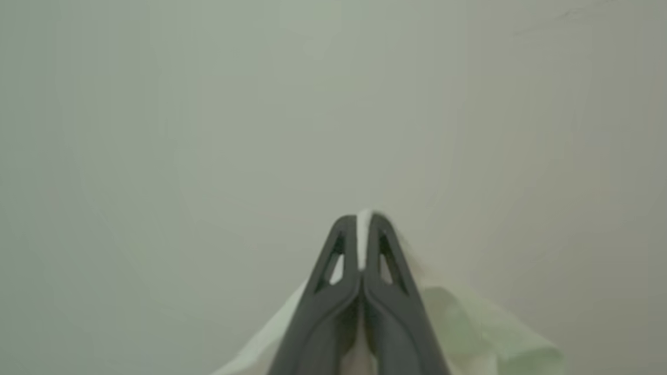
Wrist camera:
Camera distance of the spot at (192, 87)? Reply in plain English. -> Along the camera's viewing axis, the spot at (192, 87) is 422mm out.
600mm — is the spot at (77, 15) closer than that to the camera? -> Yes
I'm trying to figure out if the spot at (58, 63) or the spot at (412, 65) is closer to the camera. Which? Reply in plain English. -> Comparing the spot at (58, 63) and the spot at (412, 65), the smaller distance from the camera belongs to the spot at (412, 65).
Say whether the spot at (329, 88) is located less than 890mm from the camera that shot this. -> Yes
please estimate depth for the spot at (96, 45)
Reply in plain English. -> From the lens, the spot at (96, 45) is about 429mm away.
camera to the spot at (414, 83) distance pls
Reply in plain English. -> The spot at (414, 83) appears at a camera distance of 384mm.
